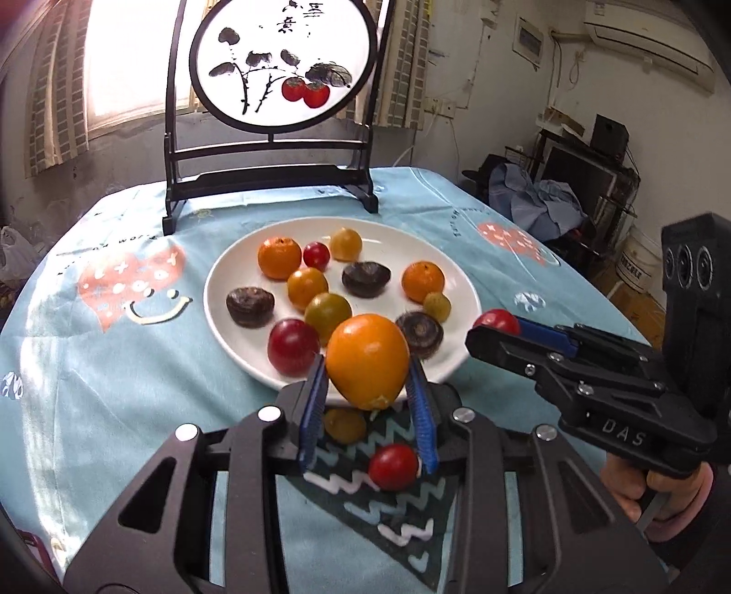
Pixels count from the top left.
> To make 'the yellow-green fruit @ [437, 306] is ___ the camera than the orange tomato @ [366, 357]' false, which would you put in the blank, farther from or closer to?
Closer to
> If pixel size alone were used to judge real size, would that method underestimate or overestimate the yellow-green fruit @ [437, 306] relative to the orange tomato @ [366, 357]?
Underestimate
